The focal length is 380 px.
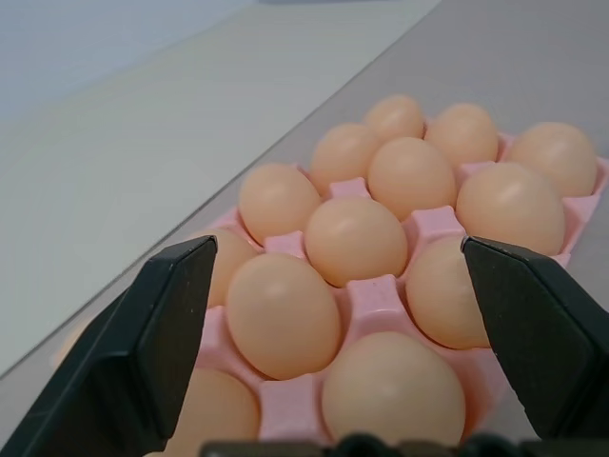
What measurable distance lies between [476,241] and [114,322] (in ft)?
0.281

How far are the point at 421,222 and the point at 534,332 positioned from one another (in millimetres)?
80

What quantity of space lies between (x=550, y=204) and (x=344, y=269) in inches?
3.22

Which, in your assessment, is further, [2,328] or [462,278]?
[2,328]

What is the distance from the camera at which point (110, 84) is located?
516mm

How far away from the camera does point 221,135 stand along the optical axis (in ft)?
1.069

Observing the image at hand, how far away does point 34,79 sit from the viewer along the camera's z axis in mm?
468

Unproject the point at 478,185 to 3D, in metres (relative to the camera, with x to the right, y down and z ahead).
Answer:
(0.068, -0.018, 0.146)

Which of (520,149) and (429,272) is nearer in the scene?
(429,272)

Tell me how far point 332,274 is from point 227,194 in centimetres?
13.9

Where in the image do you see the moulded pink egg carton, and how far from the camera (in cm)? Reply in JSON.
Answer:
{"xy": [380, 294], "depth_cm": 12.7}

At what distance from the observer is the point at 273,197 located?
169mm

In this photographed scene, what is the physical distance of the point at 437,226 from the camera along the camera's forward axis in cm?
14.7

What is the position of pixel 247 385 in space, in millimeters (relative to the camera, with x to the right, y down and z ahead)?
(-18, 49, 120)

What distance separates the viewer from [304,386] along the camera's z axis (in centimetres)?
10.9

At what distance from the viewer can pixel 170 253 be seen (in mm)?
83

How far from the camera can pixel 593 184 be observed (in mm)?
165

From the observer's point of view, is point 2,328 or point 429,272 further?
point 2,328
